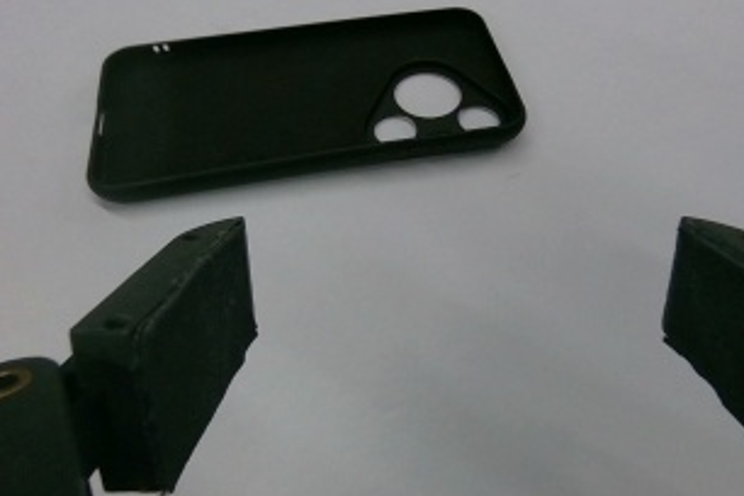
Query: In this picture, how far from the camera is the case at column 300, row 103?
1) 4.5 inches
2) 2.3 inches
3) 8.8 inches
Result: 3
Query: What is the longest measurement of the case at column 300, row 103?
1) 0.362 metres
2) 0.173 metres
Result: 2
